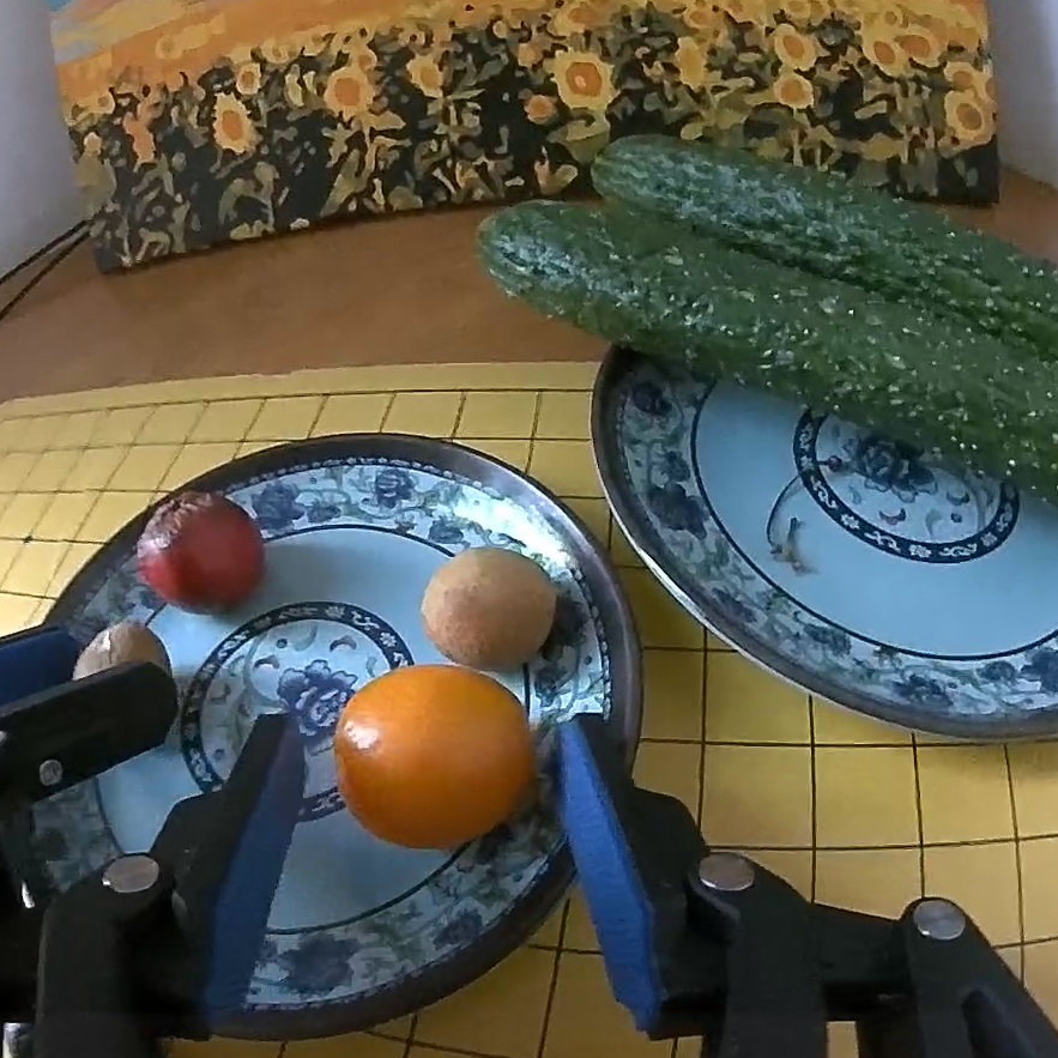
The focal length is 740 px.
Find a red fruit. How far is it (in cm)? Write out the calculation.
Pixel: (203, 552)
Endpoints: (151, 519), (254, 588)
Size in the image = √((254 − 151)² + (588 − 519)²) = 124 px
True size ≈ 3.0 cm
Depth = focal length × true size / size in the image = 740 × 3.0 / 124 = 17.9 cm
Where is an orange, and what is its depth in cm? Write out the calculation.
Pixel: (429, 742)
Endpoints: (338, 768), (532, 745)
Size in the image = √((532 − 338)² + (768 − 745)²) = 195 px
True size ≈ 3.3 cm
Depth = focal length × true size / size in the image = 740 × 3.3 / 195 = 12.5 cm
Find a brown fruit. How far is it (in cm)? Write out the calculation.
Pixel: (489, 606)
Endpoints: (424, 597), (552, 619)
Size in the image = √((552 − 424)² + (619 − 597)²) = 130 px
True size ≈ 2.6 cm
Depth = focal length × true size / size in the image = 740 × 2.6 / 130 = 14.8 cm
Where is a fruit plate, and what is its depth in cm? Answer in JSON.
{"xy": [375, 931], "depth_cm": 12.2}
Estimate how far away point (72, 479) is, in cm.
24.1
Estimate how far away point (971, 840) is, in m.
0.109
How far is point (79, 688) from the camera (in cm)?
12.6
